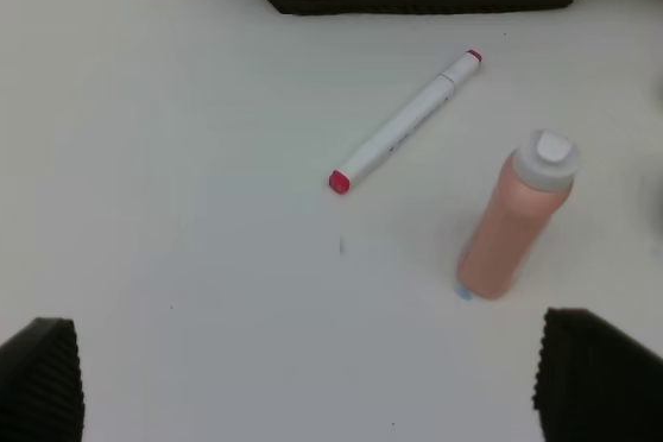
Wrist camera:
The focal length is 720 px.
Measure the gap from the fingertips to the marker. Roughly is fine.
340 mm
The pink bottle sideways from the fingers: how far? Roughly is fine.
108 mm right
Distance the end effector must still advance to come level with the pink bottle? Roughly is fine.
193 mm
